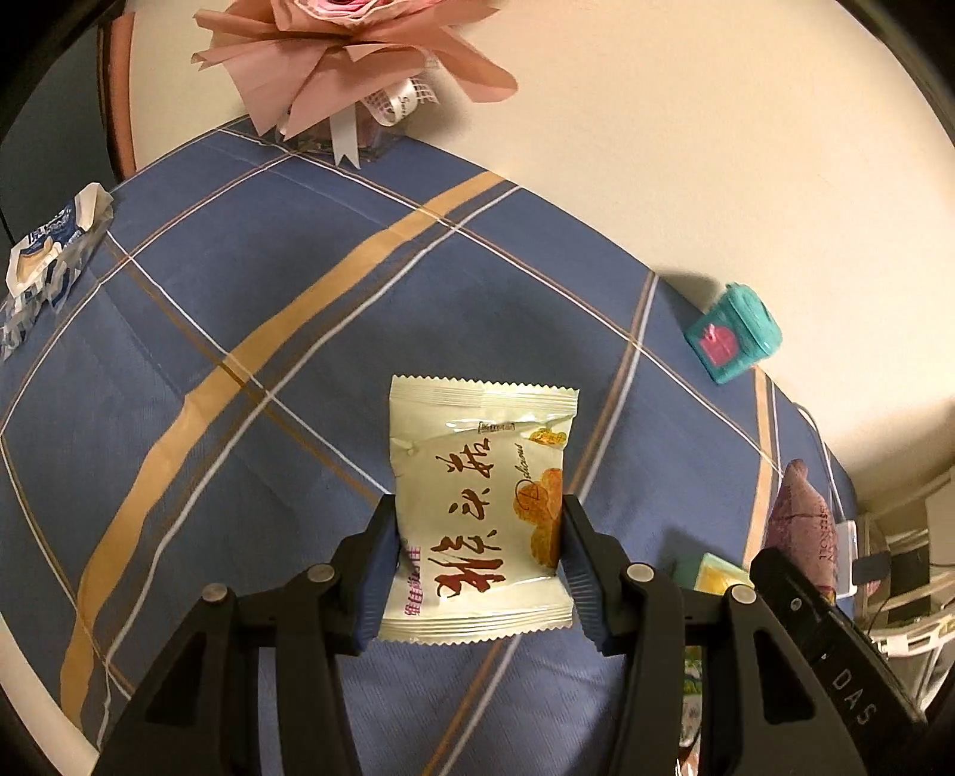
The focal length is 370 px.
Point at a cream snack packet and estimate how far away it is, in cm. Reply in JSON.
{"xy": [476, 451], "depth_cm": 10.6}
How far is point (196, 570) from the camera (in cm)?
14.1
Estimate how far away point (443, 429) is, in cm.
11.1
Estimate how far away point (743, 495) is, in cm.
27.6
